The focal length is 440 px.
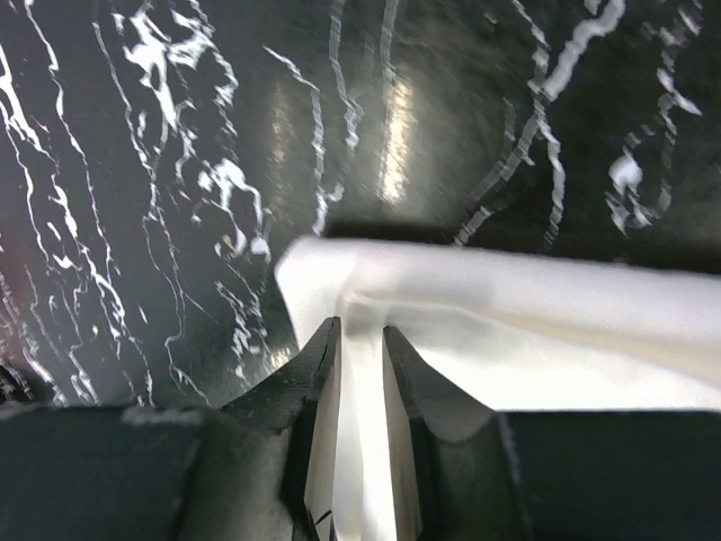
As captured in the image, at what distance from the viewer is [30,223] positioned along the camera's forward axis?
254mm

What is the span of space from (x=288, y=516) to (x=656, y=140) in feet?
0.380

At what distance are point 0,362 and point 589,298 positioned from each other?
1.533 ft

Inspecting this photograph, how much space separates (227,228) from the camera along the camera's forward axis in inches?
7.31

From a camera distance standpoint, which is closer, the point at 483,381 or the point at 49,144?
the point at 483,381

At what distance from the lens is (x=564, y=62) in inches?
4.26

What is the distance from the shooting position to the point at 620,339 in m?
0.120

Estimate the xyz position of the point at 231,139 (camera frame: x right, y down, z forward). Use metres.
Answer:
(-0.050, -0.051, 0.163)

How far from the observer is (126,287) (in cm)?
24.1

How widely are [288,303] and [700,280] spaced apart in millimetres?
124

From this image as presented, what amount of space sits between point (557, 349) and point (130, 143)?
185mm

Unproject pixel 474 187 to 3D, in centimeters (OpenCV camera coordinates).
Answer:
(3.3, -2.6, 13.2)

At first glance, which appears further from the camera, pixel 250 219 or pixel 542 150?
pixel 250 219

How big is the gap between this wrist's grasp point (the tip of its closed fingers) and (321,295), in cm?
1.8

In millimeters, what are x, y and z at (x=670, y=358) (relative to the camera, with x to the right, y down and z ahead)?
(82, 22, 117)

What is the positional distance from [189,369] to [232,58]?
17.2 cm

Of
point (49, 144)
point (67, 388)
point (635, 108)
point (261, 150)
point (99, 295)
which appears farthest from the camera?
point (67, 388)

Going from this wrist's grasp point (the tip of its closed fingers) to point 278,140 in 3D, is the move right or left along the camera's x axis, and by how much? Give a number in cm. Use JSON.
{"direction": "left", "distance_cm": 2.9}

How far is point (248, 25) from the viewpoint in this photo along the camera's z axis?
0.140m

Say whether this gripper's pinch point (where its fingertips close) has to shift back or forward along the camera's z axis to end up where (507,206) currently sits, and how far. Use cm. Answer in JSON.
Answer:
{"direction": "back", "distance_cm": 1.8}

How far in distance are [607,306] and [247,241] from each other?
134 millimetres

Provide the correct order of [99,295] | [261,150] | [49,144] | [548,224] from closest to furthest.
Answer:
[548,224]
[261,150]
[49,144]
[99,295]

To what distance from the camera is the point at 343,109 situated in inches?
5.48

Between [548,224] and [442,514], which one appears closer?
[442,514]

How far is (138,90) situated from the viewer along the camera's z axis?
0.566 feet

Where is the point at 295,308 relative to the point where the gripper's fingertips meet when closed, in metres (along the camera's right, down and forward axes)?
(-0.023, -0.008, 0.010)

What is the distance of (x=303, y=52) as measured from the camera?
0.136 metres
